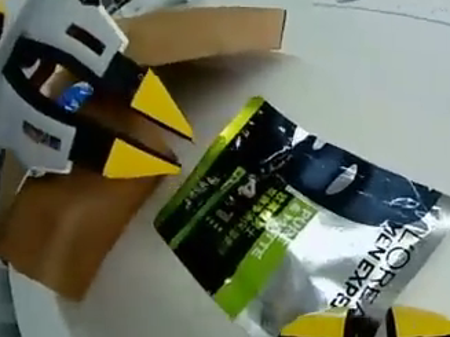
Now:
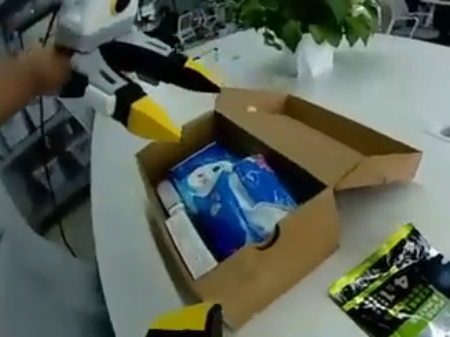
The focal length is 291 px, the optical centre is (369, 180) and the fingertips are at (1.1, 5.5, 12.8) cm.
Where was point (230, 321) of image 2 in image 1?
[60, 288]
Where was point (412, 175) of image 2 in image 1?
[275, 43]
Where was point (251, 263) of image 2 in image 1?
[46, 201]
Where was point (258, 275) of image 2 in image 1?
[59, 217]
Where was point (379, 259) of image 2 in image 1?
[215, 160]
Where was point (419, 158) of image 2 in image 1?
[282, 19]
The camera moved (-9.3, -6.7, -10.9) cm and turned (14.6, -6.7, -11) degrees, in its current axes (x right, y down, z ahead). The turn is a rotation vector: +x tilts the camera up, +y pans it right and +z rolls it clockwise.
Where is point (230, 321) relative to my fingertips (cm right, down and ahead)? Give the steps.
Same point in image 1: (60, 288)
Lens distortion: too large to triangulate
Depth: about 22.4 cm
Right of the camera: about -12.8 cm
Down from the camera: about 13.0 cm
Offset = (right, down, depth) - fingertips = (-12.8, 13.0, 22.4) - (1.1, 5.5, 12.8) = (-13.9, 7.5, 9.6) cm
Between the fingers? no
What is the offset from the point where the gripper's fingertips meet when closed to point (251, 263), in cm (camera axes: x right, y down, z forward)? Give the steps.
Same point in image 1: (46, 201)
Lens distortion: too large to triangulate
Depth: about 21.9 cm
Right of the camera: about -9.7 cm
Down from the camera: about 6.8 cm
Offset = (right, down, depth) - fingertips = (-9.7, 6.8, 21.9) - (1.1, 5.5, 12.8) = (-10.8, 1.3, 9.1) cm
Between the fingers? no
